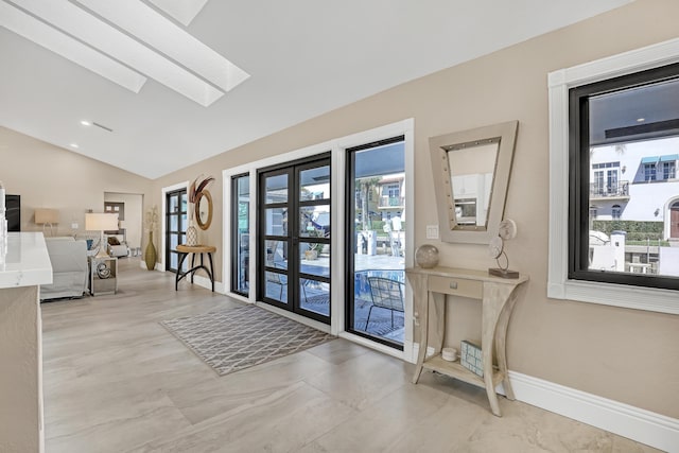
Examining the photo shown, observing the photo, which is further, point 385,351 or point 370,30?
point 385,351

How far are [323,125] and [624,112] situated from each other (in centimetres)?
265

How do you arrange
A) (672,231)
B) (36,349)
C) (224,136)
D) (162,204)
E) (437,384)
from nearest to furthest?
1. (36,349)
2. (672,231)
3. (437,384)
4. (224,136)
5. (162,204)

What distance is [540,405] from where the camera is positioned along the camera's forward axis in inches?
86.9

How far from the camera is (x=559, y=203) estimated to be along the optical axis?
7.02 feet

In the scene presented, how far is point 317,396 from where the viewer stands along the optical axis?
2.37 m

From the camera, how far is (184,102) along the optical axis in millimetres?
4539

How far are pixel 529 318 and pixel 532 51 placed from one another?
181cm

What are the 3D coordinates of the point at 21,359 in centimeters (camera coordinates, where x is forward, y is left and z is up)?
(111, 106, -44)

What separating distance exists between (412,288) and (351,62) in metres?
2.01

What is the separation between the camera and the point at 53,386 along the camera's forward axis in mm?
2463

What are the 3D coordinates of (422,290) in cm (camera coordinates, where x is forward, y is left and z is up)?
(255, -63, -48)

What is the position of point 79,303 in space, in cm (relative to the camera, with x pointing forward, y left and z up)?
(498, 387, -115)

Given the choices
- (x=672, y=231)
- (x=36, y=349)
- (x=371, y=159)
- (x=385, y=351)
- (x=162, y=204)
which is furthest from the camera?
(x=162, y=204)

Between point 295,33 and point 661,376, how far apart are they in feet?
11.0

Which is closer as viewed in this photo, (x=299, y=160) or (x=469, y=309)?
(x=469, y=309)

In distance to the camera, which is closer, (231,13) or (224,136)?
(231,13)

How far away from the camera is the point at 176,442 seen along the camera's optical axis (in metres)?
1.86

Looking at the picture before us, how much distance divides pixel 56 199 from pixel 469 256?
33.1 feet

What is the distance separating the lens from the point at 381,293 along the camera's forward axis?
3.63m

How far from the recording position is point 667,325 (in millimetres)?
1815

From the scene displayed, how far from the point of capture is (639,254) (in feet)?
6.53

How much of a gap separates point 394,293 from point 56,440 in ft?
9.13
